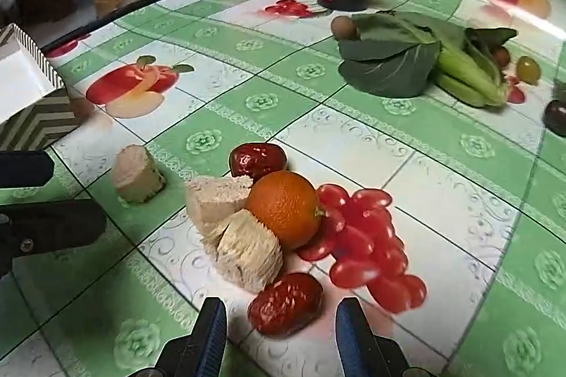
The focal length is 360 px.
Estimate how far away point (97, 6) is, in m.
1.892
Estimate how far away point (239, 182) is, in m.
0.161
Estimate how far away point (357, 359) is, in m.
0.090
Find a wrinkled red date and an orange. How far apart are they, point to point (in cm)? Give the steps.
Wrinkled red date: at (287, 305), depth ≈ 12.5 cm
Orange: at (283, 199), depth ≈ 13.8 cm
Difference in the image plane ≈ 3.8 cm
Depth difference = 13.8 - 12.5 = 1.3 cm
Total distance = √(difference in the image plane² + depth difference²) = √(3.8² + 1.3²) = 4.0 cm
